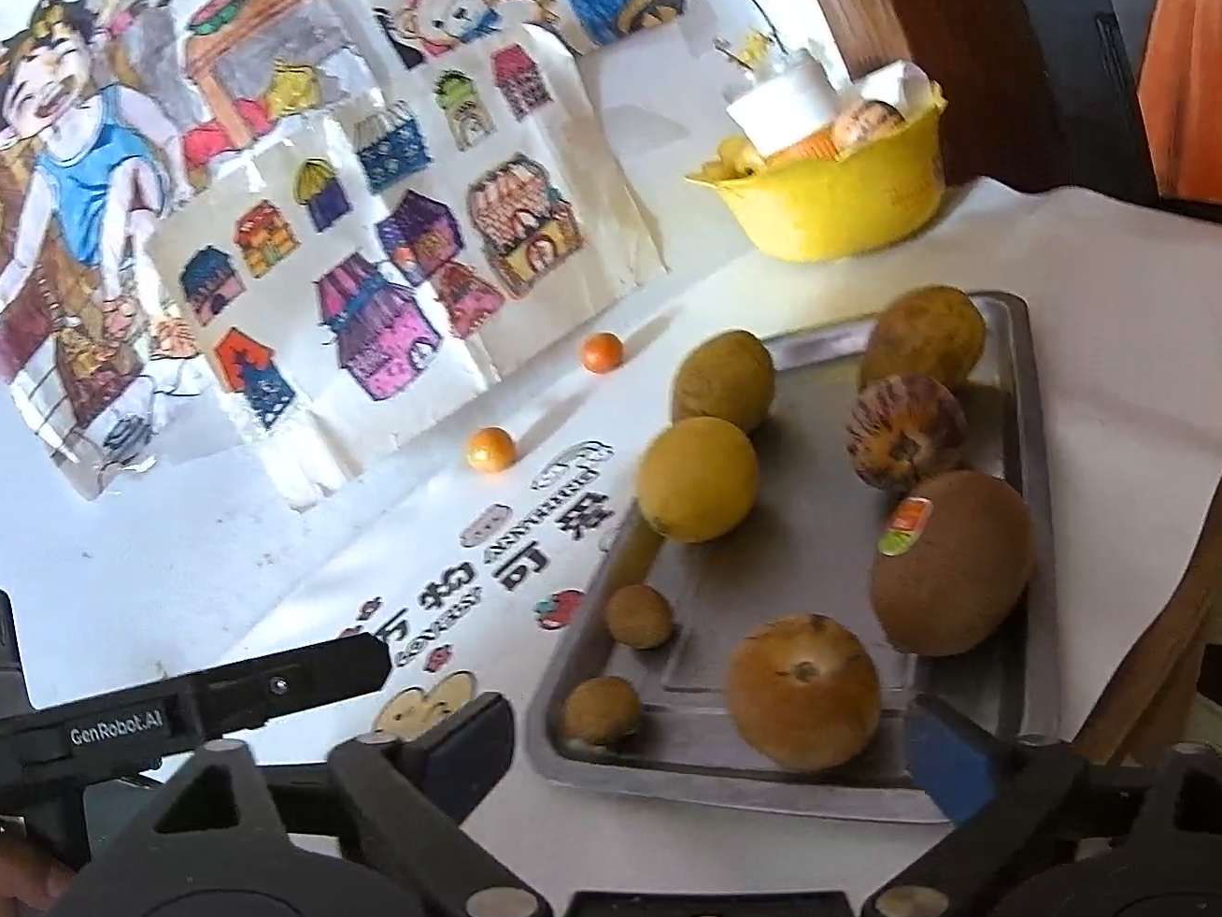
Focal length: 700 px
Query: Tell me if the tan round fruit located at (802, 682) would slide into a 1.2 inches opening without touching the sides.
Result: no
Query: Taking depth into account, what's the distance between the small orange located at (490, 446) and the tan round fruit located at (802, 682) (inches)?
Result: 13.7 inches
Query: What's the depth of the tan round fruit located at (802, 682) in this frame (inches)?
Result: 8.2 inches
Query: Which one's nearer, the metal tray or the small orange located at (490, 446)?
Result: the metal tray
